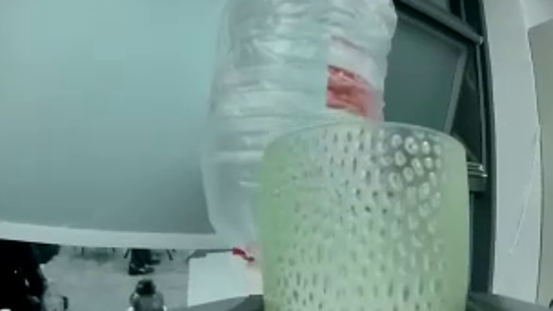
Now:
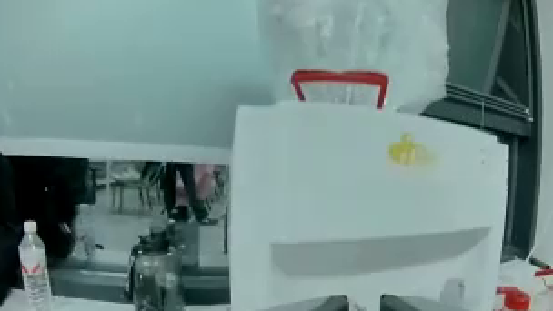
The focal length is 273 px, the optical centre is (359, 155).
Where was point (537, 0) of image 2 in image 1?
[491, 58]
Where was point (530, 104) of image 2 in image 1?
[483, 160]
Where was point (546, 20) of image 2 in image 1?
[500, 79]
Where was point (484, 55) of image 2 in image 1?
[440, 114]
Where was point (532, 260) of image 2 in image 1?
hidden
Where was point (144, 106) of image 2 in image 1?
[104, 192]
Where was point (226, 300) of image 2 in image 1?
out of view
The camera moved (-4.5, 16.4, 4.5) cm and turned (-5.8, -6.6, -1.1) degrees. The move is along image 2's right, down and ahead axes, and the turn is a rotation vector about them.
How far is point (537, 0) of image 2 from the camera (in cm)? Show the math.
Same point in image 1: (491, 58)
Lens distortion: too large to triangulate
Depth by eye ≈ 119.6 cm
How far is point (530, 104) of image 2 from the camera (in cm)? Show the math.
Same point in image 1: (483, 160)
Lens distortion: too large to triangulate
Depth by eye ≈ 121.1 cm
